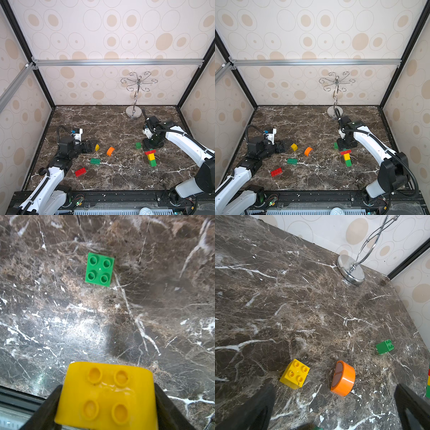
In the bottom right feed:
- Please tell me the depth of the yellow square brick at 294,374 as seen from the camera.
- 0.193 m
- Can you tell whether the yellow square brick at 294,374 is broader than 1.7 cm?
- yes
